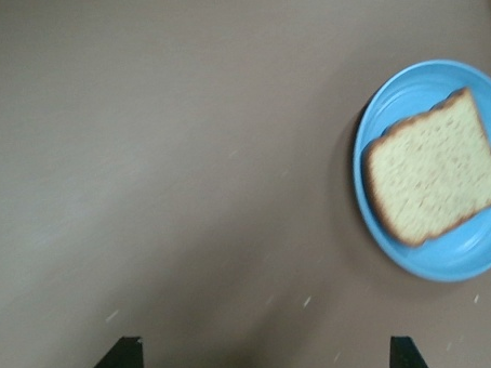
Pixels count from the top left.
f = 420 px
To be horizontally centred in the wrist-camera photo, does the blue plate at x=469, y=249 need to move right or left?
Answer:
Left.
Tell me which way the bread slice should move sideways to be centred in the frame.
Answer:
Left.
